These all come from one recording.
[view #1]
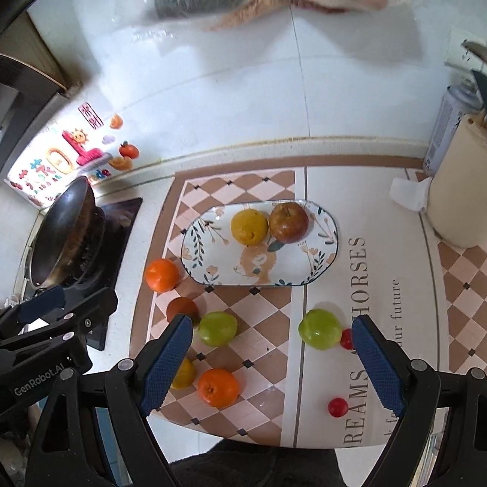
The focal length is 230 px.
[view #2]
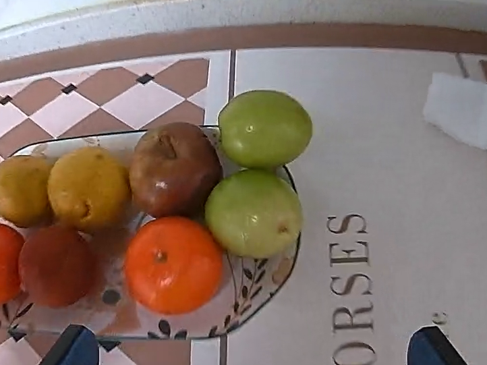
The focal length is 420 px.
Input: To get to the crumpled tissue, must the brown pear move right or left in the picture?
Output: Right.
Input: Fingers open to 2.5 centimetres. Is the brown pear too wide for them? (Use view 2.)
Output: Yes.
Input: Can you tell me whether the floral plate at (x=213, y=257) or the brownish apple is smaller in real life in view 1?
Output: The brownish apple.
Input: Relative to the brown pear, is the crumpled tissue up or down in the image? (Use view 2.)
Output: Up.
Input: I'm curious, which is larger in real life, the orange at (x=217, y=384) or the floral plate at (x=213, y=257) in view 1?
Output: The floral plate.
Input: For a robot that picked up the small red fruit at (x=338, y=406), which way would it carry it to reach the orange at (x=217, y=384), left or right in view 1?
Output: Left.
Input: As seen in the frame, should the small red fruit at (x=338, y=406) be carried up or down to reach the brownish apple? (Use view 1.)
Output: Up.
